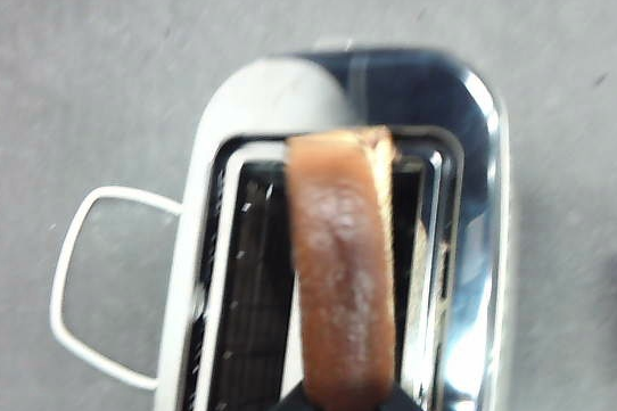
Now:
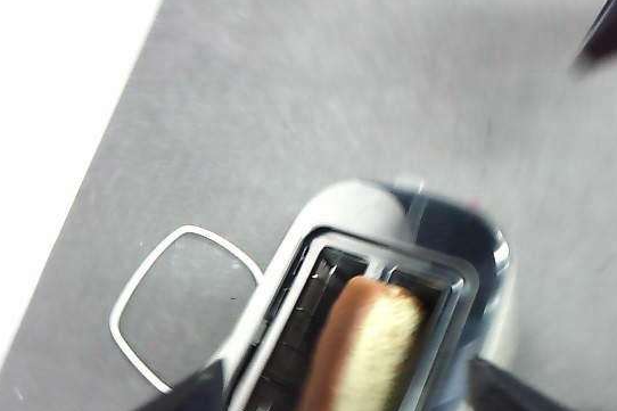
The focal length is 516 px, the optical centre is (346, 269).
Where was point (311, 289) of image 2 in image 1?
[247, 226]
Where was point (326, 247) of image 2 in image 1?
[245, 165]
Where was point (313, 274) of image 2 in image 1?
[242, 207]
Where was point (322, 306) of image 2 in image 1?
[273, 240]
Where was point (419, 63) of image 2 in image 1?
out of view
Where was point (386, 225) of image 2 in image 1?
[317, 109]
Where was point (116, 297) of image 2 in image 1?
[49, 297]
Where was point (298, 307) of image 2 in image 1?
[237, 255]
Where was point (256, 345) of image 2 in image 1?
[201, 319]
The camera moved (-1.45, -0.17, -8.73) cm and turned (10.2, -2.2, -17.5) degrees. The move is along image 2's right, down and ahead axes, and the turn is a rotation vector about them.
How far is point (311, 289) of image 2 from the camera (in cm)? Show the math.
Match in image 1: (247, 226)
Lens distortion: small
Corrected for the turn = (247, 226) rotated by (-10.2, 2.2, 17.5) degrees = (271, 292)
Shift in x = 271 - 311 = -40 px
Pixels from centre = 271 - 346 = -75 px
Depth = (focal length * move right - pixels from centre * move ahead) / shift = (516 * (-1.45) - (-75) * (-8.73)) / (-40) = (-748.2 - 654.75) / (-40) = -1402.95 / (-40) = 35.1 cm
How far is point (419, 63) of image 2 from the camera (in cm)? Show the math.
Match in image 1: out of view, so can't triangulate
Depth ≈ 61.1 cm
